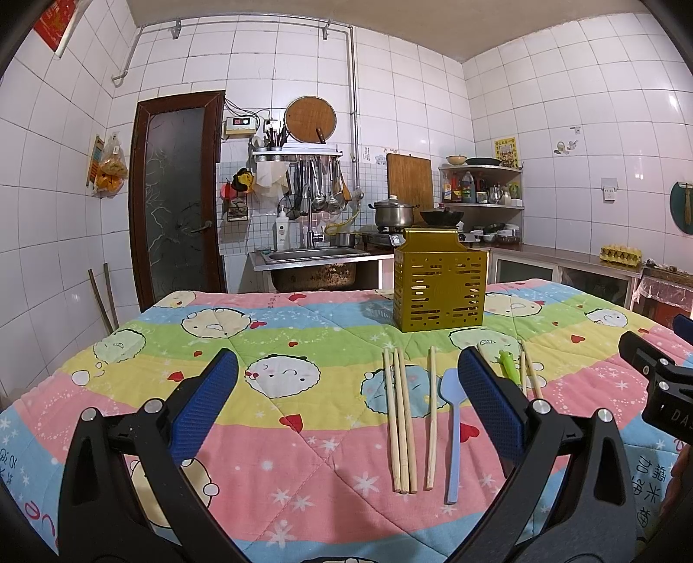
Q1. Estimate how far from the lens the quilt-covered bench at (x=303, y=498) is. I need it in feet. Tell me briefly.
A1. It's 0.4 ft away.

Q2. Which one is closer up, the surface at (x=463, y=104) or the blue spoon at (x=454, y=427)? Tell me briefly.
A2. The blue spoon at (x=454, y=427) sits closer.

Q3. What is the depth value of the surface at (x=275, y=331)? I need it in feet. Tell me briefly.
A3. The depth is 1.4 ft.

